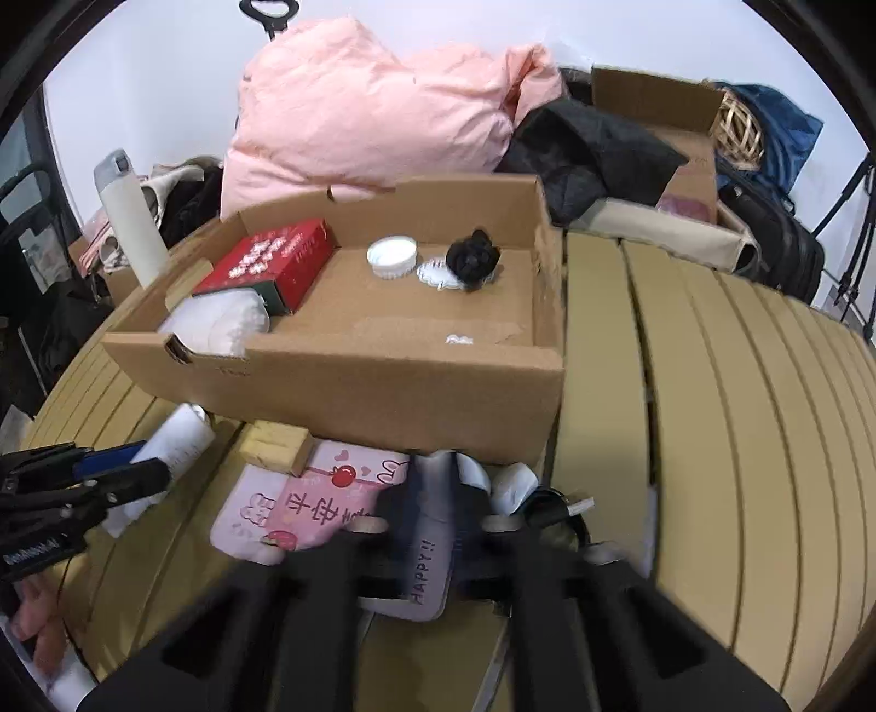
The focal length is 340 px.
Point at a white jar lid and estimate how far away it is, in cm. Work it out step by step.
Location: (392, 256)
Opposite edges: (367, 260), (417, 255)
Apparent size = √((417 - 367)² + (260 - 255)²) = 50 px
True size ≈ 4.1 cm
Distance = focal length × true size / apparent size = 340 × 4.1 / 50 = 27.9 cm
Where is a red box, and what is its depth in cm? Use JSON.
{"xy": [274, 260], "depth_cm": 25.0}
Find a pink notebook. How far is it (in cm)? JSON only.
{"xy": [307, 504], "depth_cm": 13.0}
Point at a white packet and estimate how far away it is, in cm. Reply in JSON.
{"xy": [230, 326], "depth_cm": 20.1}
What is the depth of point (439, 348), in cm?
10.8
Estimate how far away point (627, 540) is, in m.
0.120
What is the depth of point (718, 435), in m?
0.141
